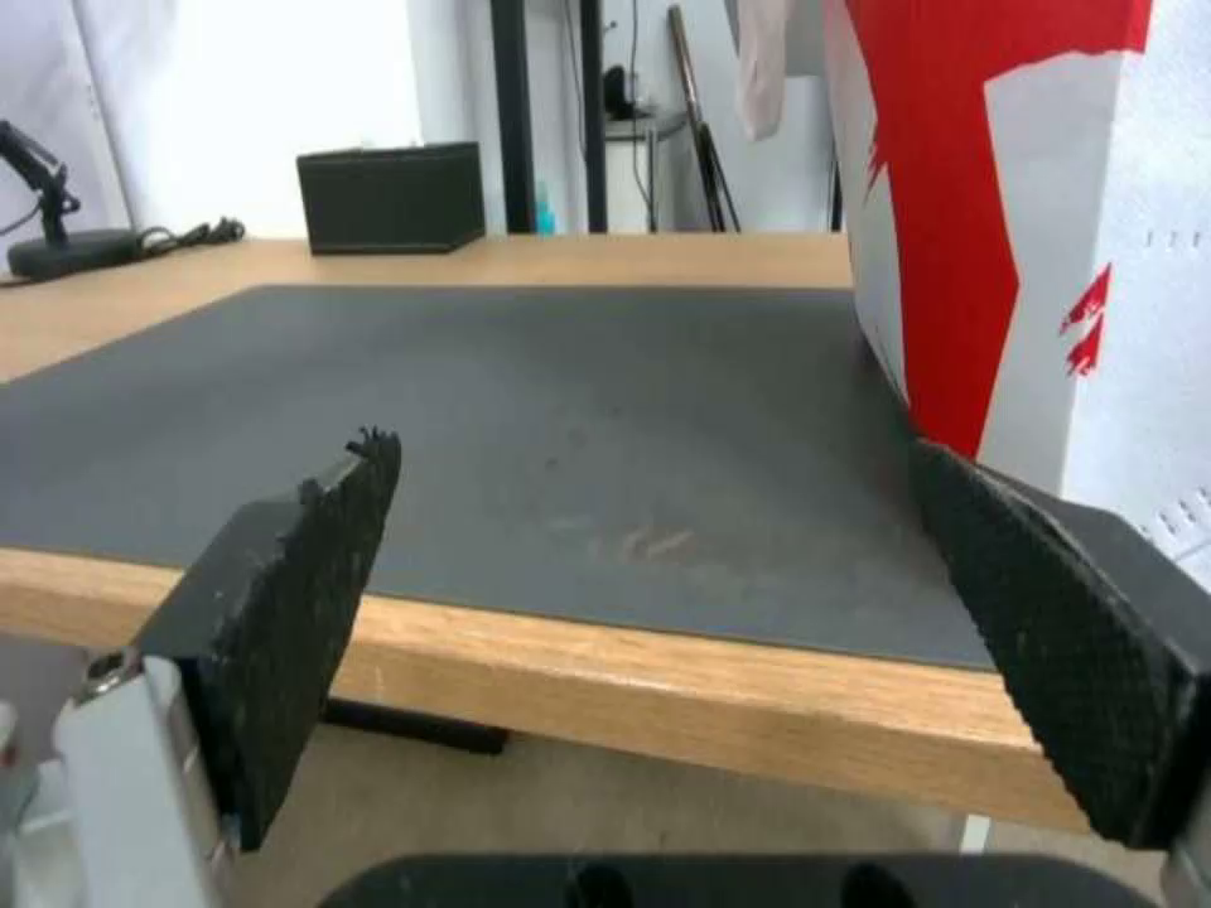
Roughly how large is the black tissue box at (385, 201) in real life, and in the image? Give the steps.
Real size ≈ 22.7 cm
Opposite edges: (305, 207), (482, 195)
Size in pixels = √((482 − 305)² + (207 − 195)²) = 177 px
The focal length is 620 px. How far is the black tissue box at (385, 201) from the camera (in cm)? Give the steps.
Distance from the camera = focal length × real size ÷ size in pixels = 620 × 22.7 ÷ 177 = 79.5 cm
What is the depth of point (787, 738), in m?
0.207
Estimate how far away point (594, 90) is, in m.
1.396
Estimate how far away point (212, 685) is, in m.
0.070
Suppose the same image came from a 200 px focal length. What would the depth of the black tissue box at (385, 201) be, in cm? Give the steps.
Distance from the camera = focal length × real size ÷ size in pixels = 200 × 22.7 ÷ 177 = 25.6 cm
